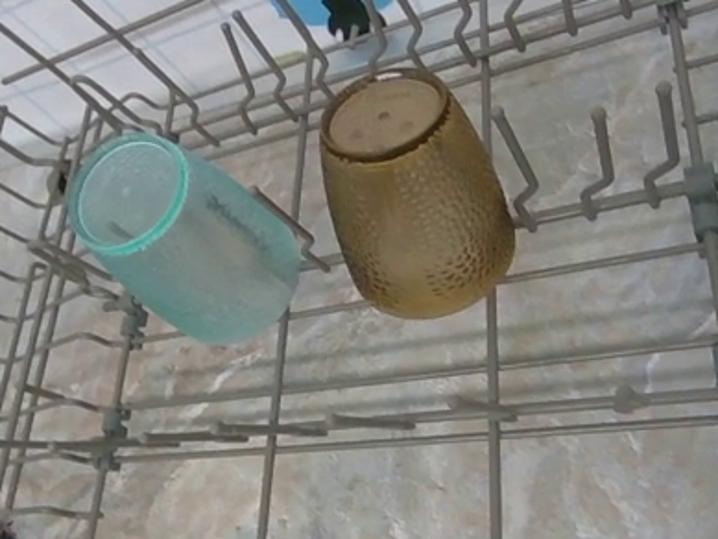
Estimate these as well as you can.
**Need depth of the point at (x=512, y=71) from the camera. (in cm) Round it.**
It's 41 centimetres away.

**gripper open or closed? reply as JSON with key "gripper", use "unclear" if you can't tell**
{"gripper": "unclear"}

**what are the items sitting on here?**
a grey wire dish rack

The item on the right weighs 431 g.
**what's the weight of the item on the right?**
431 g

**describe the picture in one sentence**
A translucent teal cup and a textured amber cup sit upside down in a grey wire dish rack above a marbled stone-look surface.

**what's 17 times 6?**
102

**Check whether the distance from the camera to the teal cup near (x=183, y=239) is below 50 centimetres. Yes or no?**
Yes

